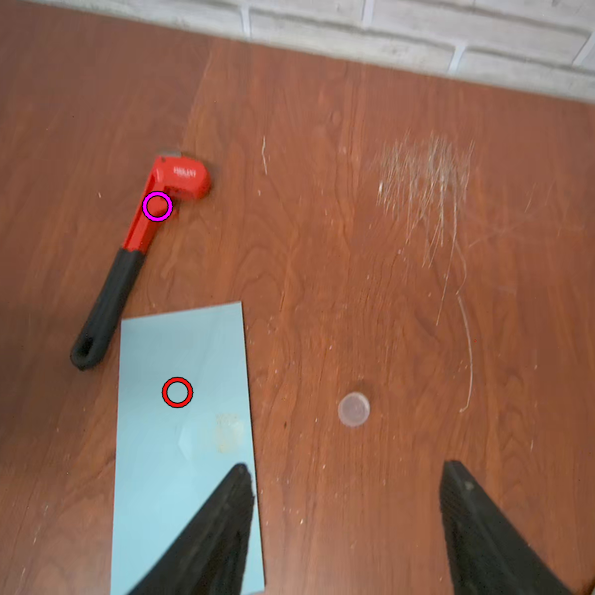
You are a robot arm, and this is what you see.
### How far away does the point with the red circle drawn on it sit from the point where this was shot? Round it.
0.30 m

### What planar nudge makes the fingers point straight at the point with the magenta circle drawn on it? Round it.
0.19 m left / 0.00 m up

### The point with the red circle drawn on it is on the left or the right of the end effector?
left

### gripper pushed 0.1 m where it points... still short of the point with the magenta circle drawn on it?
yes

